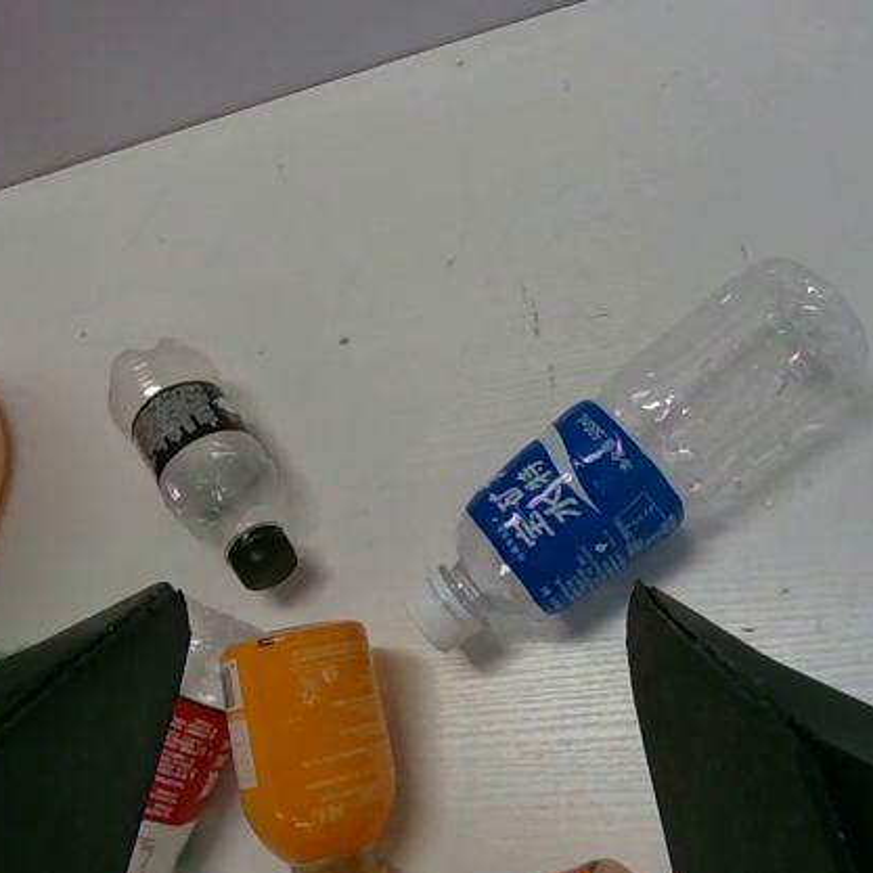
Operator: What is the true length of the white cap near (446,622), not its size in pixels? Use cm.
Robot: 3.0 cm
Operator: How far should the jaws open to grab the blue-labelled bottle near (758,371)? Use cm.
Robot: 6.1 cm
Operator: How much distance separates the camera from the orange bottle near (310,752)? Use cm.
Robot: 31.6 cm
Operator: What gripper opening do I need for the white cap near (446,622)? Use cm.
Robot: 2.1 cm
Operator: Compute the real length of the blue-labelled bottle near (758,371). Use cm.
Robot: 20.9 cm
